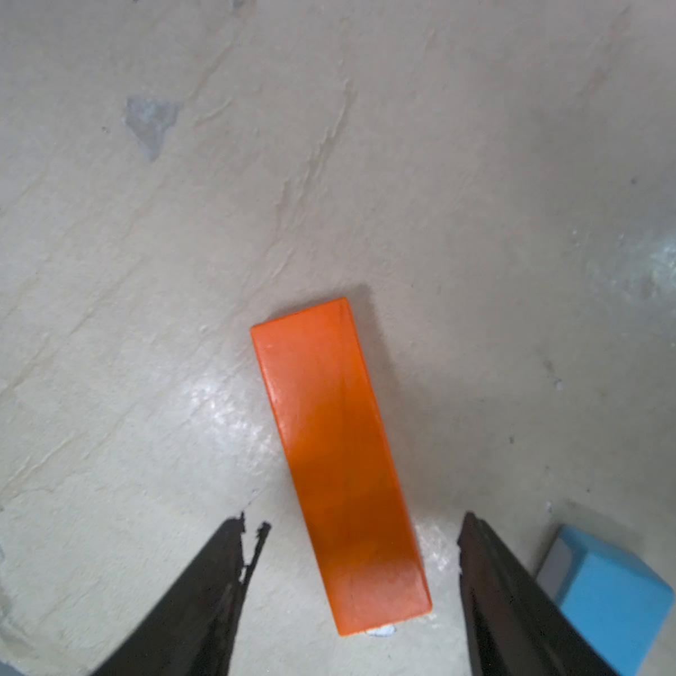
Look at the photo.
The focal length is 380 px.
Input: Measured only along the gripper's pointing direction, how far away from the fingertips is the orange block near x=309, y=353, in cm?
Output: 2.8 cm
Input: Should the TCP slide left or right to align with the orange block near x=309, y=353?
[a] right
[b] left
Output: [b] left
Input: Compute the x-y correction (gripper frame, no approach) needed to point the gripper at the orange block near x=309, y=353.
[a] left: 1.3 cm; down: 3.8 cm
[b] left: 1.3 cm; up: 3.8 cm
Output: [b] left: 1.3 cm; up: 3.8 cm
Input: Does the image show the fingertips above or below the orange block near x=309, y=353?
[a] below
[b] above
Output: [a] below
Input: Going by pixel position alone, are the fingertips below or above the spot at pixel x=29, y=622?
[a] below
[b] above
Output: [b] above
